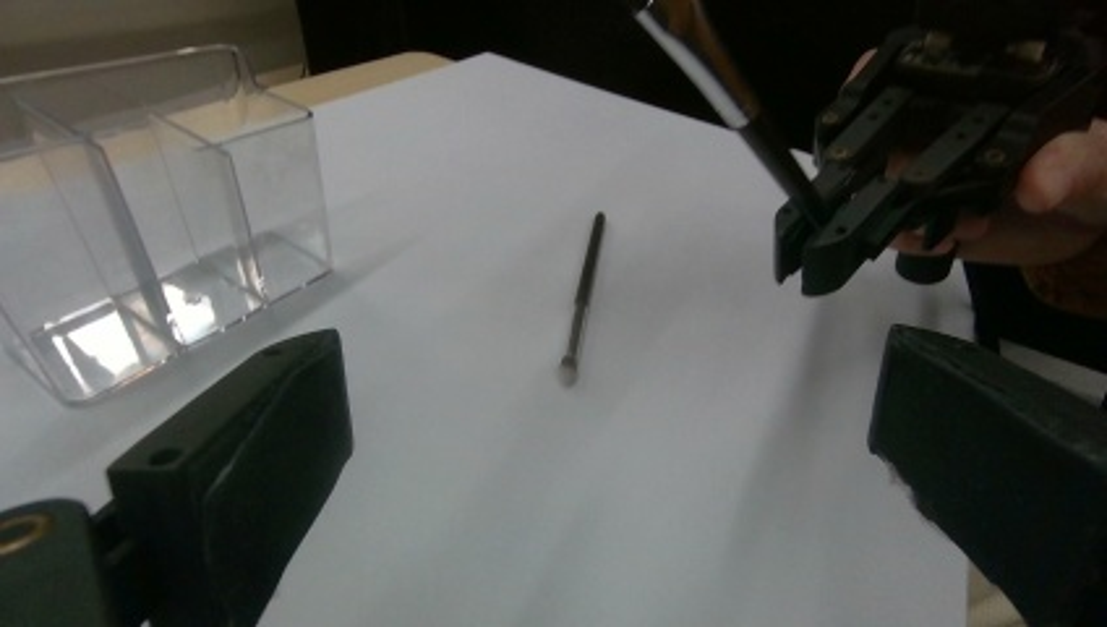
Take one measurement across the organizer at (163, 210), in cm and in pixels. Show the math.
Real size ≈ 12.1 cm
Opposite edges: (130, 61), (177, 353)
Size in pixels = √((177 − 130)² + (353 − 61)²) = 296 px
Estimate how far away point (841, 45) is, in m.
0.85
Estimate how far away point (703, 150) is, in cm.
48.5
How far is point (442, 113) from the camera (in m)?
0.48
